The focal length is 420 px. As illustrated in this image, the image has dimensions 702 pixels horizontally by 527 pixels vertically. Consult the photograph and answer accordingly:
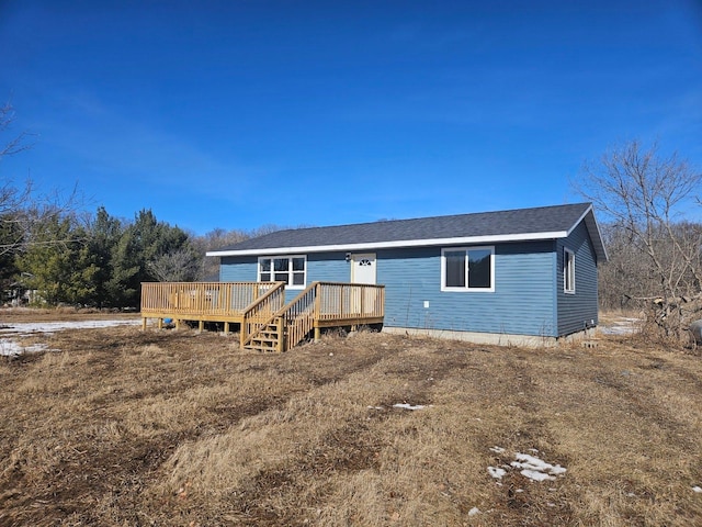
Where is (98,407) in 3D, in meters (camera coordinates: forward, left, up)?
(4.96, 2.98, -1.70)

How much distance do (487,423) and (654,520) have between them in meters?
1.98

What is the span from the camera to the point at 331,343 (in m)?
10.4

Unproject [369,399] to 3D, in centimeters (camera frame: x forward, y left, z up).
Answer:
(551, -24, -178)

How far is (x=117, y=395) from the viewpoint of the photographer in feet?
18.2

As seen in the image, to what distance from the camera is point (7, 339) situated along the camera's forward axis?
35.2ft

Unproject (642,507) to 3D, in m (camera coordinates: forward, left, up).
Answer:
(2.87, -1.98, -1.66)

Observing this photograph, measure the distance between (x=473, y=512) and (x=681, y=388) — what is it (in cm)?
566

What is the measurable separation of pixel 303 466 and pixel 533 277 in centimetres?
894

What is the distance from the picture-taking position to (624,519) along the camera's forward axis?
272cm

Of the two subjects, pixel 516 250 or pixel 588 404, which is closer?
pixel 588 404

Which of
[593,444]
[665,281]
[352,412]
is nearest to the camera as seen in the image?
[593,444]

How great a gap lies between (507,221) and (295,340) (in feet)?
22.8

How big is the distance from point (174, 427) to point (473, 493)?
297 centimetres

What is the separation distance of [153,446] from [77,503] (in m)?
1.01

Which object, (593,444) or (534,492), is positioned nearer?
(534,492)

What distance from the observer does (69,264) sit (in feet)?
74.5

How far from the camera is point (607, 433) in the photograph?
4.33 metres

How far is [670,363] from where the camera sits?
8.80 meters

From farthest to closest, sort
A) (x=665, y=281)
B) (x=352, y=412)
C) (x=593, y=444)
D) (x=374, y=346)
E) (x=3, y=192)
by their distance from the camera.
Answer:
(x=665, y=281)
(x=374, y=346)
(x=3, y=192)
(x=352, y=412)
(x=593, y=444)

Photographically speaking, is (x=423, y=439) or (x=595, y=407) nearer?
(x=423, y=439)

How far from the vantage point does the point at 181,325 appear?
14.2m

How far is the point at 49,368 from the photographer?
7.15 metres
